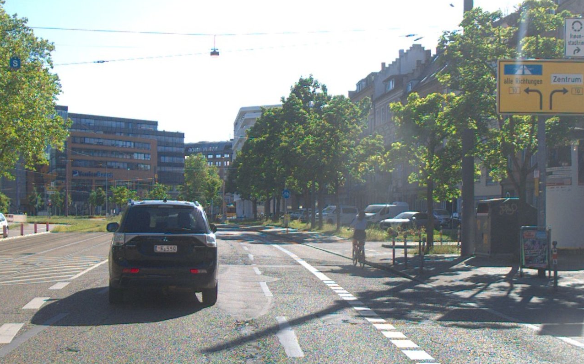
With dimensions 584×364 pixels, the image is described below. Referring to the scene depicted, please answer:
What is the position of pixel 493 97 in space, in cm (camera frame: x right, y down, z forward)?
(584, -233, 2181)

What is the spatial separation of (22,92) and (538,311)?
38.8 m

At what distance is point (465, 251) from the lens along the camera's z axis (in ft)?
80.5

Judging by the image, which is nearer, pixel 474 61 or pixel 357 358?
pixel 357 358

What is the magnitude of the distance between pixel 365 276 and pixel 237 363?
11.4 m

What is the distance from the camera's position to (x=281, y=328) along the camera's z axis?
9.74m

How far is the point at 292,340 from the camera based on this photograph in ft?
28.4

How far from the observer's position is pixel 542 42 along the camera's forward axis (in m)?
21.0

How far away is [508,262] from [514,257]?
44 centimetres

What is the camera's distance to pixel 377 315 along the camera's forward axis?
1126 centimetres

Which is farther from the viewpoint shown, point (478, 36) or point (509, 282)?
point (478, 36)

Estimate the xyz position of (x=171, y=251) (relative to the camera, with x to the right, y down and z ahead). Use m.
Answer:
(-1.81, 1.00, 11.04)

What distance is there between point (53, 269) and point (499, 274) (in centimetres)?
1146

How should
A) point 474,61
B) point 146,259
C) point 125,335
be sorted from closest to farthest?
point 125,335, point 146,259, point 474,61

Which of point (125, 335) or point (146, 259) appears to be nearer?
point (125, 335)

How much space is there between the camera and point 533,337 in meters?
9.28

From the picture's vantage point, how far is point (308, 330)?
959 centimetres

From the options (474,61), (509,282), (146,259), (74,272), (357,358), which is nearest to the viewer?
(357,358)

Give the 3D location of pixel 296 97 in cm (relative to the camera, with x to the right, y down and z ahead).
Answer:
(32, -592, 5436)

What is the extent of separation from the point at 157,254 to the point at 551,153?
59.9ft

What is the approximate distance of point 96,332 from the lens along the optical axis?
924 centimetres

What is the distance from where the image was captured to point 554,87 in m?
17.8

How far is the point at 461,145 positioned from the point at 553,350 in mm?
20135
